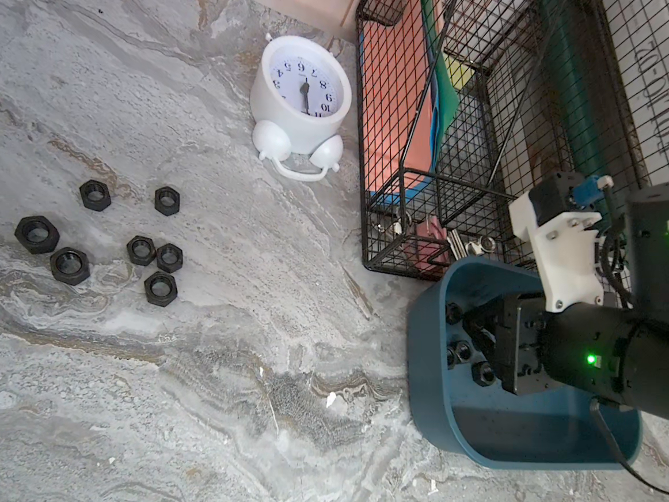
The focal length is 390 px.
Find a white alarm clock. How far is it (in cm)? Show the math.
Pixel: (299, 89)
Edges: (287, 177), (310, 41)
Span in the image = √((310 − 287)² + (177 − 41)²) = 138 px
Actual span ≈ 11.9 cm
Depth = focal length × actual span / span in the image = 390 × 11.9 / 138 = 33.6 cm
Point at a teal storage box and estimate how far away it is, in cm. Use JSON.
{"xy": [533, 433], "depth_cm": 39.3}
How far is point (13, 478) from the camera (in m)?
0.224
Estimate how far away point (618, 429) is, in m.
0.386
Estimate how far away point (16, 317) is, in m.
0.244
